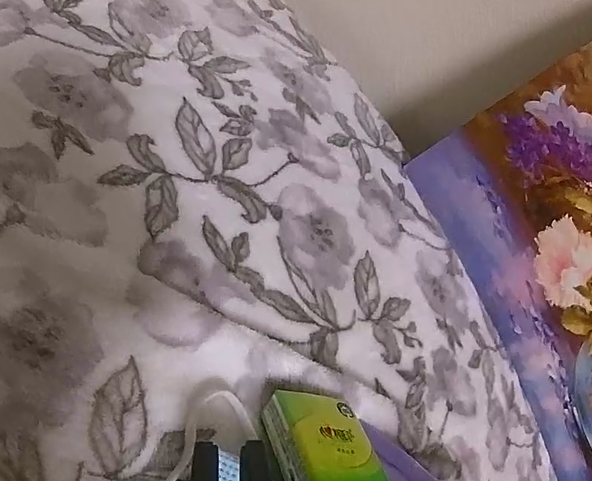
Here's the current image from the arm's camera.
Of the two, the point at 59,423 and the point at 403,52, the one nearest the camera is the point at 59,423.
The distance between the lens and the point at 150,31 is 294 millimeters.
The point at 78,28 and the point at 553,266 differ in depth, and the closer of them is the point at 78,28.
The point at 468,268 sits 412 millimeters from the camera.
